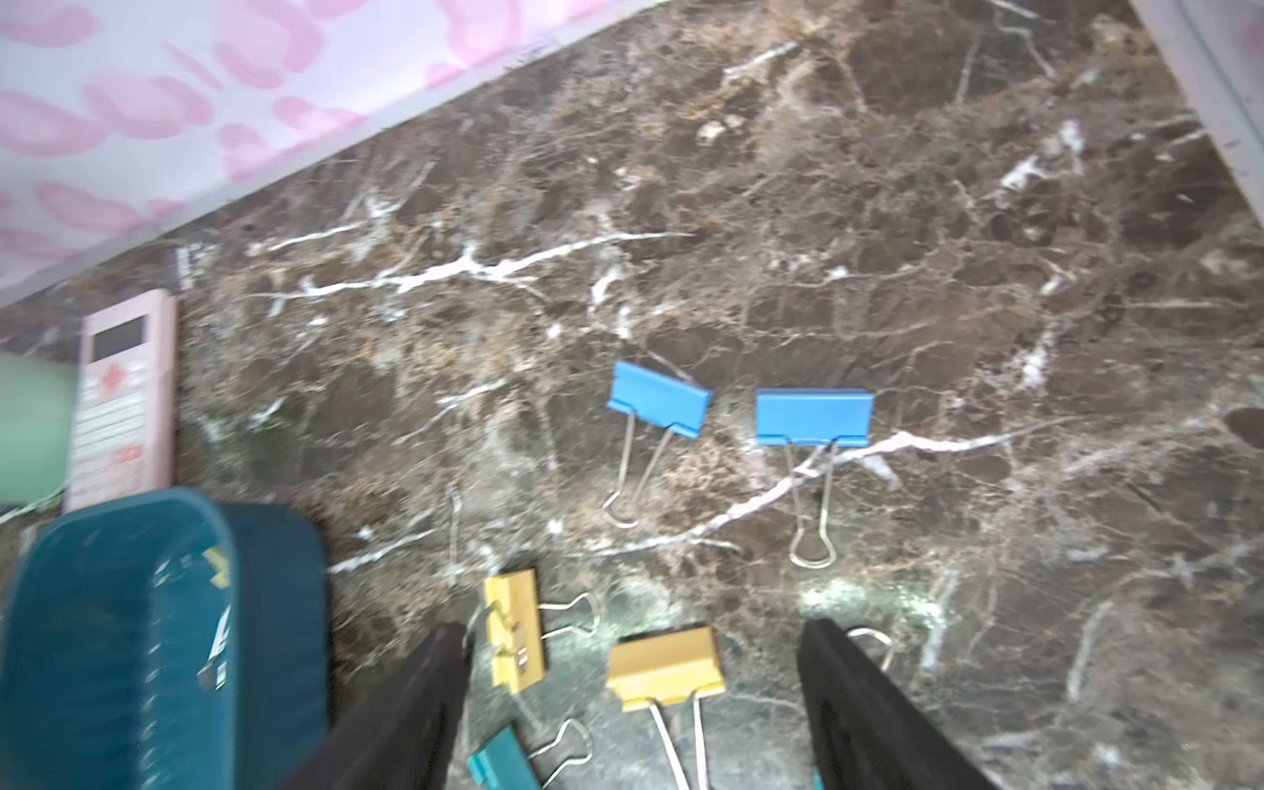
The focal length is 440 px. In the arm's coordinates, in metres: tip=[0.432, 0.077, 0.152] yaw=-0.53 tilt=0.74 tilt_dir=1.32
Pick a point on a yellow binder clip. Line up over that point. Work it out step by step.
Yellow binder clip: at (664, 670)
Spot straight below the gripper: (695, 571)
Offset right in the picture ≈ -0.014 m
Offset up in the picture ≈ -0.038 m
Picture right, in the arm's axes = (cos(yaw), sin(yaw)) = (cos(-0.53), sin(-0.53)) = (0.863, -0.506)
Picture up, in the arm's axes = (-sin(yaw), cos(yaw)) = (0.506, 0.863)
Move = offset right × picture right + offset up × picture up = -0.014 × (0.863, -0.506) + (-0.038) × (0.506, 0.863) = (-0.031, -0.026) m
Goal = tip + move = (0.432, 0.077) + (-0.031, -0.026) = (0.401, 0.051) m
Distance to move = √((-0.031)² + (-0.026)²) = 0.040 m
Lined up before moving (within 0.02 m)? 0.040 ≥ 0.02, so no
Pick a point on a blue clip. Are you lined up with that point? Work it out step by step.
Blue clip: at (652, 396)
Spot straight below the gripper: (695, 571)
Offset right in the picture ≈ -0.019 m
Offset up in the picture ≈ 0.083 m
Picture right, in the arm's axes = (cos(yaw), sin(yaw)) = (cos(-0.53), sin(-0.53)) = (0.863, -0.506)
Picture up, in the arm's axes = (-sin(yaw), cos(yaw)) = (0.506, 0.863)
Move = offset right × picture right + offset up × picture up = -0.019 × (0.863, -0.506) + 0.083 × (0.506, 0.863) = (0.026, 0.081) m
Goal = tip + move = (0.432, 0.077) + (0.026, 0.081) = (0.458, 0.158) m
Distance to move = √(0.026² + 0.081²) = 0.085 m
Lined up (within 0.02 m)? 0.085 ≥ 0.02, so no
